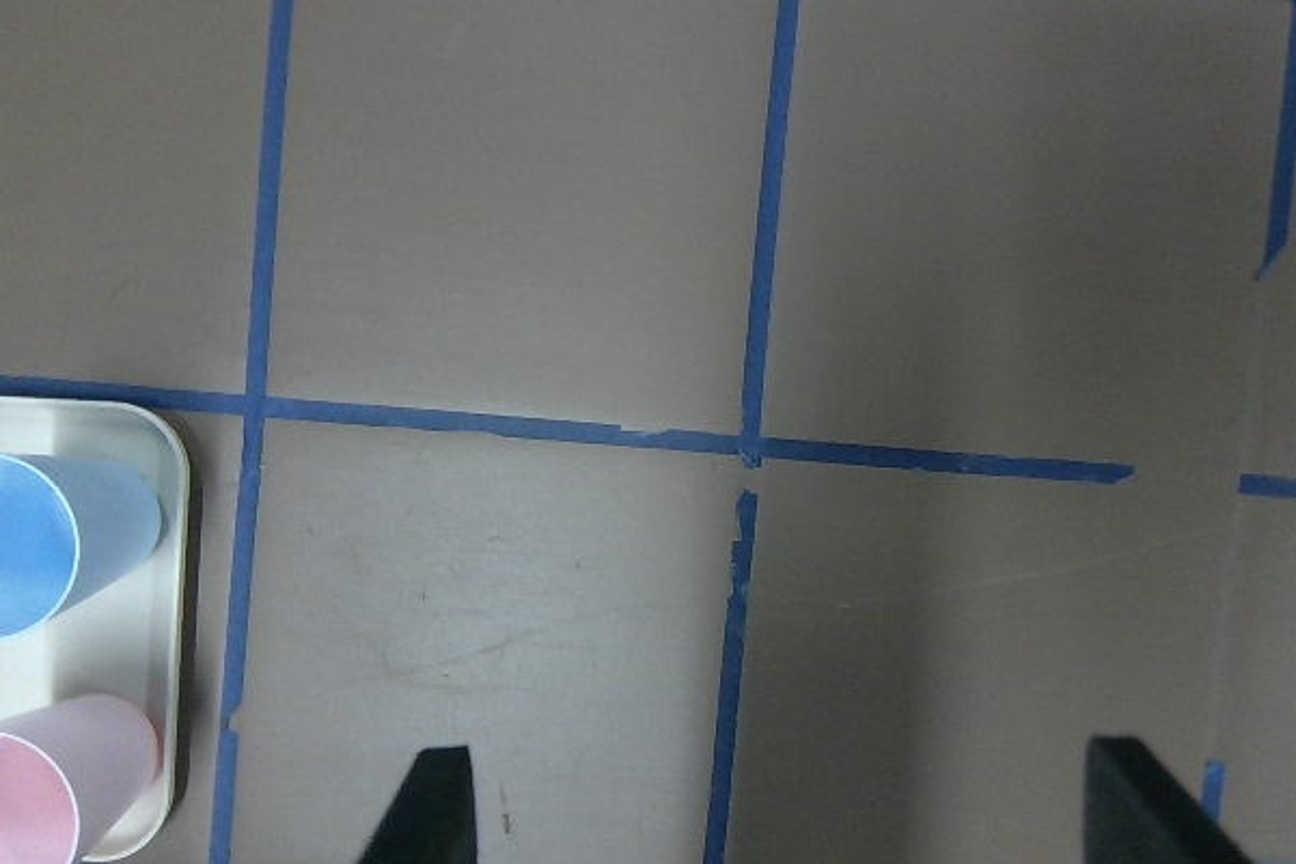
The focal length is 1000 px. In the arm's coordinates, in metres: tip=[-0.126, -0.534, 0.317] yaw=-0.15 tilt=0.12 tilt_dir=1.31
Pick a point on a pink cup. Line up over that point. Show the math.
Pink cup: at (78, 757)
Going straight down, the gripper lands at: (719, 526)
Error right in the image ≈ -0.275 m
Error up in the image ≈ -0.084 m
Image right, in the arm's axes = (cos(yaw), sin(yaw)) = (cos(-0.15), sin(-0.15)) = (0.989, -0.149)
Image up, in the arm's axes = (-sin(yaw), cos(yaw)) = (0.149, 0.989)
Move = error right × image right + error up × image up = -0.275 × (0.989, -0.149) + (-0.084) × (0.149, 0.989) = (-0.284, -0.042) m
Target = tip + move = (-0.126, -0.534) + (-0.284, -0.042) = (-0.410, -0.576) m
Length of the move = √((-0.284)² + (-0.042)²) = 0.287 m
Already lined up (within 0.02 m)? 0.287 ≥ 0.02, so no
